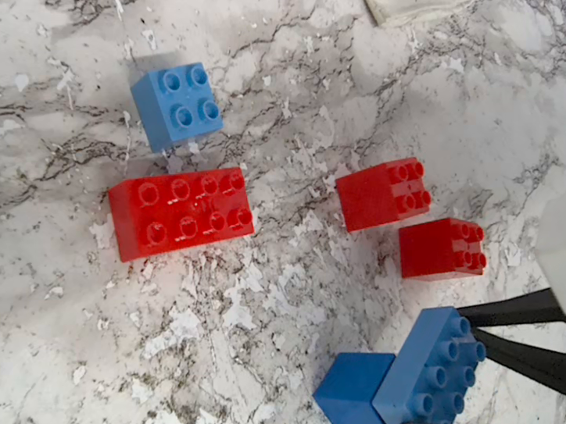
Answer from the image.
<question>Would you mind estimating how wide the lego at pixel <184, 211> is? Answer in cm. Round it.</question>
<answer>Side to side, the width of the lego at pixel <184, 211> is about 3 cm.</answer>
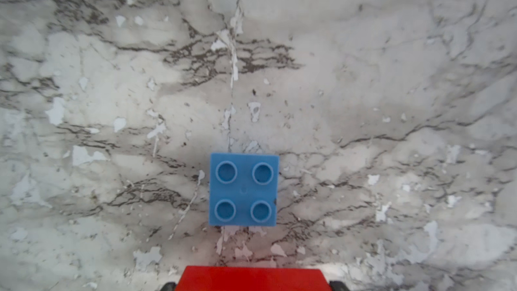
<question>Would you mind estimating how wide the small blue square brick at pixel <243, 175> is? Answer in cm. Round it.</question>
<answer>Side to side, the width of the small blue square brick at pixel <243, 175> is about 3 cm.</answer>
